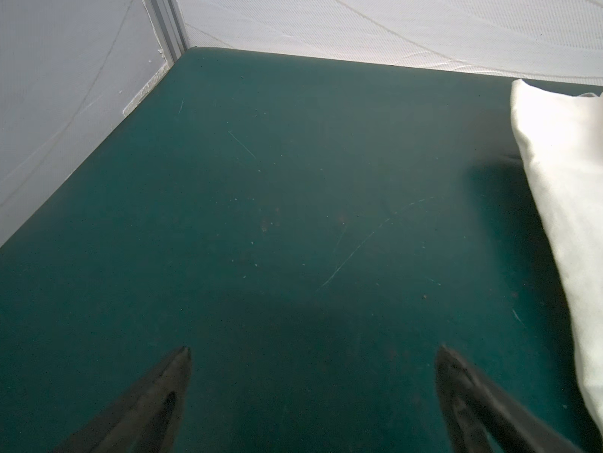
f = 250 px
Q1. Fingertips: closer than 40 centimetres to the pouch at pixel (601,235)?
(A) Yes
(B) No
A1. (A) Yes

